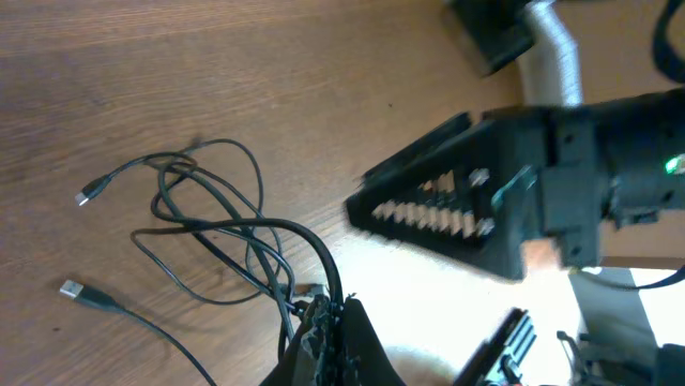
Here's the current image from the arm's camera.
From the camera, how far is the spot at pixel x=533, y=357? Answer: Approximately 660mm
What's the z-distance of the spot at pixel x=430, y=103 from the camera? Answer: Approximately 600mm
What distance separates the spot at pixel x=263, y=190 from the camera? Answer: Approximately 399mm
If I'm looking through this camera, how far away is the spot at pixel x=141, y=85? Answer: Approximately 342mm
